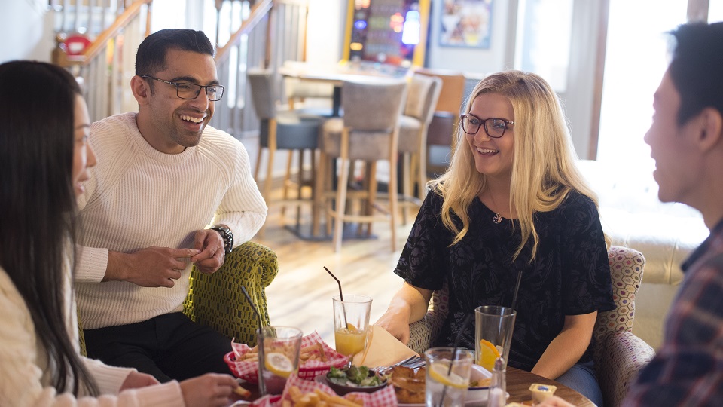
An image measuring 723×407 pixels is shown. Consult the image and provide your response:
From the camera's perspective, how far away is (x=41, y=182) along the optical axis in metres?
1.26

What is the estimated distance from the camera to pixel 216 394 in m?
1.34

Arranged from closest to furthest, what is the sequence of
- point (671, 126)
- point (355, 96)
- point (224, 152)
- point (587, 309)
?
point (671, 126) < point (587, 309) < point (224, 152) < point (355, 96)

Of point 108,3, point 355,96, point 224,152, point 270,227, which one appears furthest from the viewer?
point 108,3

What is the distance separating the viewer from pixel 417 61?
8.08 metres

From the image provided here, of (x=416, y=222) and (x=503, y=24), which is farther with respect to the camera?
(x=503, y=24)

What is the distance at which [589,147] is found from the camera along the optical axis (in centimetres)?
710

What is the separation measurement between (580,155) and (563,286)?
5622mm

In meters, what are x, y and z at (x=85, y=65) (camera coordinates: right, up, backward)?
(-1.99, 0.99, -5.56)

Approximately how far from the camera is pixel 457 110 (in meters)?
6.66

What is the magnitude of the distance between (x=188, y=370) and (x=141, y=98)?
2.37ft

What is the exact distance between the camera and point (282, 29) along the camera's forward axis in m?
7.31

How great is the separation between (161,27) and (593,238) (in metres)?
6.03

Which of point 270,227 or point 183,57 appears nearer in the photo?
point 183,57

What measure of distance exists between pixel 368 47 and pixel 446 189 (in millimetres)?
6506

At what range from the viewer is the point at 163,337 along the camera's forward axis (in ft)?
6.61

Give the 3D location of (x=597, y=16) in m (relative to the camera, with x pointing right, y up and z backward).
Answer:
(2.15, 1.69, -7.01)

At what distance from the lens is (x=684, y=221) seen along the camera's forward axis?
136 inches

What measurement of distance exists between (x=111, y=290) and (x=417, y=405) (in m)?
0.96

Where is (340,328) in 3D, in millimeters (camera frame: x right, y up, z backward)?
(-41, -251, -1544)

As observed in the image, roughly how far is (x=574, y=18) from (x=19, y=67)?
6669mm

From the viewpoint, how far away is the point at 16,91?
1.26 m

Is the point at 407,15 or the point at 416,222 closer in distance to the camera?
the point at 416,222
